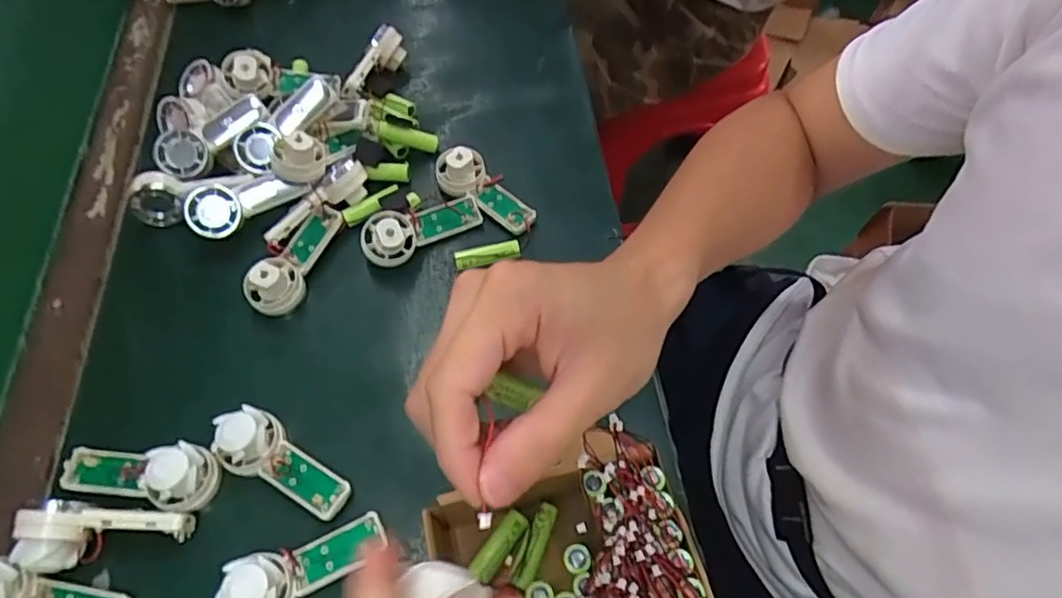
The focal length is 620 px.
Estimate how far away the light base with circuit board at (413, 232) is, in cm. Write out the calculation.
Endpoints: (363, 253), (473, 197)
Actual span ≈ 9.6 cm
Apparent span = √((473 − 363)² + (253 − 197)²) = 123 px
Distance from the camera = focal length × actual span / apparent span = 620 × 9.6 / 123 = 48.4 cm
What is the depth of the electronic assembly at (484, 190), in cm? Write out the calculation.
Endpoints: (437, 157), (536, 218)
Actual span ≈ 9.4 cm
Apparent span = √((536 − 437)² + (218 − 157)²) = 116 px
Distance from the camera = focal length × actual span / apparent span = 620 × 9.4 / 116 = 50.2 cm
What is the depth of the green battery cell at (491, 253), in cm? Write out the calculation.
Endpoints: (454, 262), (520, 247)
Actual span ≈ 5.2 cm
Apparent span = √((520 − 454)² + (262 − 247)²) = 68 px
Distance from the camera = focal length × actual span / apparent span = 620 × 5.2 / 68 = 47.4 cm
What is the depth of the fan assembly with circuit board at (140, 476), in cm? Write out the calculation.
Endpoints: (60, 477), (221, 476)
Actual span ≈ 10.0 cm
Apparent span = √((221 − 60)² + (477 − 476)²) = 161 px
Distance from the camera = focal length × actual span / apparent span = 620 × 10.0 / 161 = 38.5 cm
